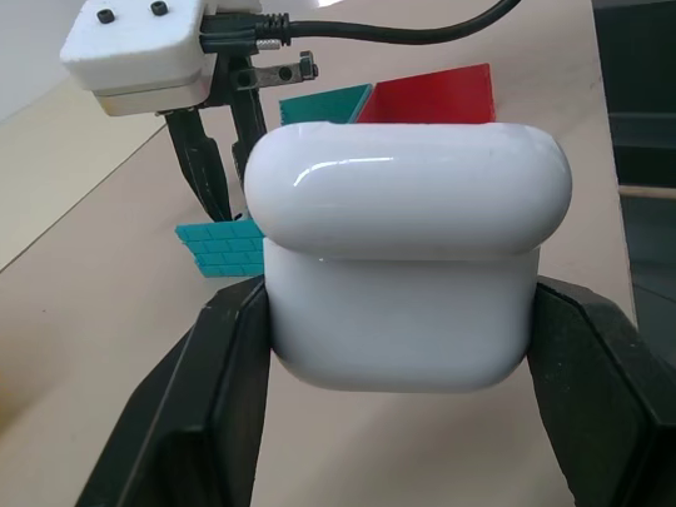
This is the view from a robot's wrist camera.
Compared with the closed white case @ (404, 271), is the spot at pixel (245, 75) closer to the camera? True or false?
False.
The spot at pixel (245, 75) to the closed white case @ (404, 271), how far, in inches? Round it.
Roughly 6 in.
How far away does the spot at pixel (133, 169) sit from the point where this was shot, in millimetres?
The depth is 411 mm.
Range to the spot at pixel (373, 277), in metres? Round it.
About 0.08 m from the camera.
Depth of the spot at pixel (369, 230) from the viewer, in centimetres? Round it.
It's 7 cm away.
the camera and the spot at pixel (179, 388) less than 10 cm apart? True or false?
True.
